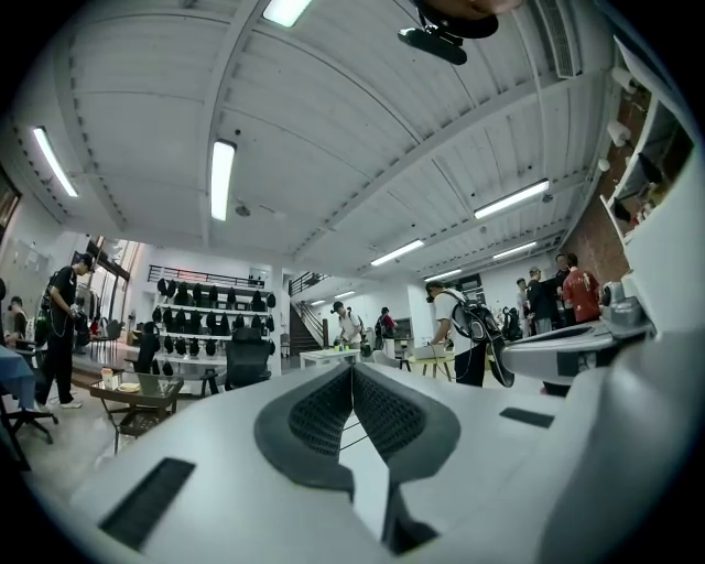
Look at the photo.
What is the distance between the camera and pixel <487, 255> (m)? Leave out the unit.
3.95
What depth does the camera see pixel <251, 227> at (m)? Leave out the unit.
2.67
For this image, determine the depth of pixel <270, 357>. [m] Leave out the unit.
2.86
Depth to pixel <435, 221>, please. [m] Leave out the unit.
2.90
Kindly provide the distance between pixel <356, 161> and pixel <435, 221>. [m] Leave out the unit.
2.00
